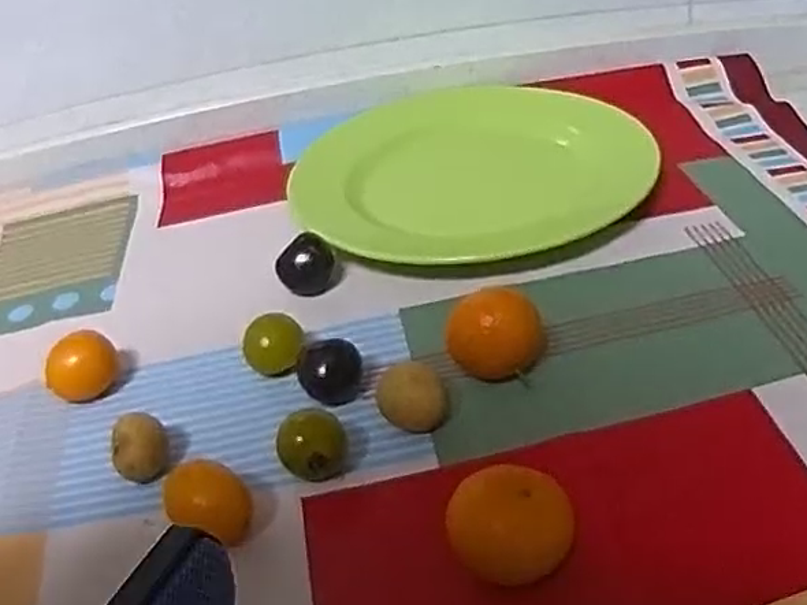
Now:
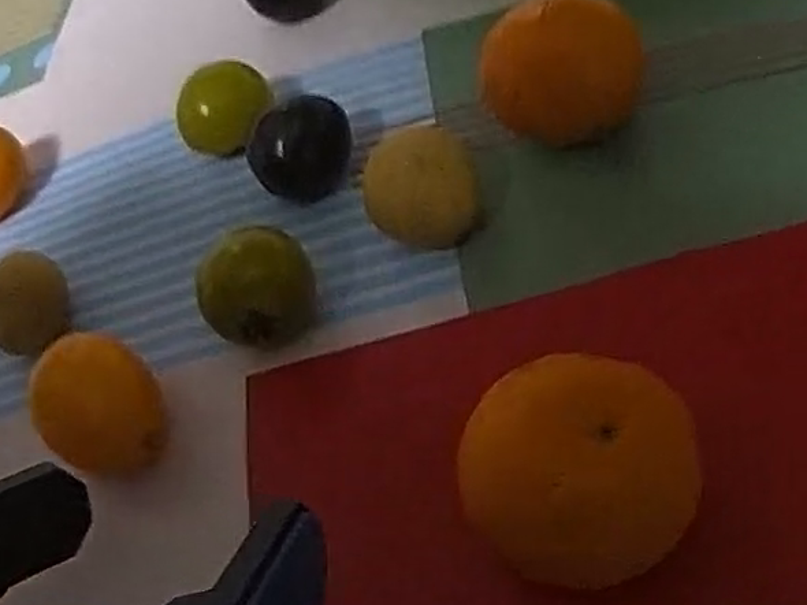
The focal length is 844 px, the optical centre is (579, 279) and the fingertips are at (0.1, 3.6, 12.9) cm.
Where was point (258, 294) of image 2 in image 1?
[319, 445]
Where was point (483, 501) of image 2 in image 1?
[461, 533]
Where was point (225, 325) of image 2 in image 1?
[295, 464]
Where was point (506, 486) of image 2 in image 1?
[474, 523]
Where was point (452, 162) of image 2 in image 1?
[430, 382]
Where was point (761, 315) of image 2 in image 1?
[609, 465]
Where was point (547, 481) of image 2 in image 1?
[496, 520]
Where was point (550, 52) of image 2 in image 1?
[485, 324]
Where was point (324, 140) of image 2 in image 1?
[348, 367]
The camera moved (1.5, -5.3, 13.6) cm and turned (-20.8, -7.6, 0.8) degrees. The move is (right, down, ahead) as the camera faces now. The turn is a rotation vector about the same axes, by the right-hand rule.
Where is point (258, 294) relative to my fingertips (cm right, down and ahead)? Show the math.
Match in image 1: (319, 445)
Lens distortion: large, but it mostly cancels out here
Without the rotation = (319, 445) rotated by (20.8, 7.6, -0.8) degrees = (440, 137)
Disparity in x = 440 - 258 = 182 px
Pixels from centre = 440 - 579 = -139 px
Depth = (focal length * move right - pixels from centre * move ahead) / disparity = (844 * 1.5 - (-139) * 13.6) / 182 = (1266 - (-1890.4)) / 182 = 3156.4 / 182 = 17.3 cm
Right of the camera ~ -7.0 cm
Down from the camera ~ 0.3 cm
Offset = (right, down, depth) - fingertips = (-7.0, 0.3, 17.3) - (0.1, 3.6, 12.9) = (-7.1, -3.3, 4.4) cm
Between the fingers? no
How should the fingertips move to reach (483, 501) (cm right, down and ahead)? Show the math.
Match in image 1: (461, 533)
Lens distortion: small
Without the rotation = (461, 533) rotated by (20.8, 7.6, -0.8) degrees = (579, 219)
Disparity in y = 219 - 501 = -282 px
Pixels from centre = 219 - 279 = -60 px
Depth = (focal length * move down - pixels from centre * move ahead) / disparity = (844 * (-5.3) - (-60) * 13.6) / (-282) = (-4473.2 - (-816)) / (-282) = -3657.2 / (-282) = 13.0 cm
Right of the camera = (x - centre x) * depth / focal length = (483 - 579) * 13.0 / 844 = -1.5 cm
Down from the camera = (y - centre y) * depth / focal length = (501 - 279) * 13.0 / 844 = 3.4 cm
Offset = (right, down, depth) - fingertips = (-1.5, 3.4, 13.0) - (0.1, 3.6, 12.9) = (-1.6, -0.2, 0.1) cm
Between the fingers? yes
